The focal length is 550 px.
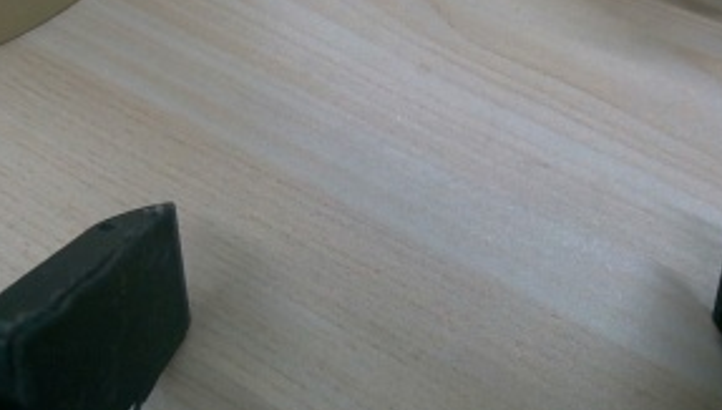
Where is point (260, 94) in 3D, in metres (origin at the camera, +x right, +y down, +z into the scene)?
(-0.022, -0.024, 0.120)

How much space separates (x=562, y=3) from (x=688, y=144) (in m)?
0.045

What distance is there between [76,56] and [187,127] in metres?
0.035

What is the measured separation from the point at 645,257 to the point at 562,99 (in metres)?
0.038

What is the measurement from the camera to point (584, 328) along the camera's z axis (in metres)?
0.095

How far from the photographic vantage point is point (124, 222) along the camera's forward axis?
0.076 meters

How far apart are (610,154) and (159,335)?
90 millimetres

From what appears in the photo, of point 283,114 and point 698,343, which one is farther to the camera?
point 283,114

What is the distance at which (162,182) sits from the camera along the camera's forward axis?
11.2cm

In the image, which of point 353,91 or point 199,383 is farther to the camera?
point 353,91

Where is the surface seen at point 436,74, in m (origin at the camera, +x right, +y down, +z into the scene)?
(0.017, -0.029, 0.120)

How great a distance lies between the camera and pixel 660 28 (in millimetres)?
122

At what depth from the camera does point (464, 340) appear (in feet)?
0.313

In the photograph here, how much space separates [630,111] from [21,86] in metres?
0.134

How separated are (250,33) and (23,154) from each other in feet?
0.178

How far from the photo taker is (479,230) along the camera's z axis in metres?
0.104

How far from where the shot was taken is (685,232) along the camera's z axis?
10.1 centimetres

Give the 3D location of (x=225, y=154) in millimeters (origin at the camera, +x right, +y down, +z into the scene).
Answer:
(-28, -10, 115)

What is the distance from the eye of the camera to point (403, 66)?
0.398 ft

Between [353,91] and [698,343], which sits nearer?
[698,343]

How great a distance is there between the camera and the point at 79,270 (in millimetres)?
64
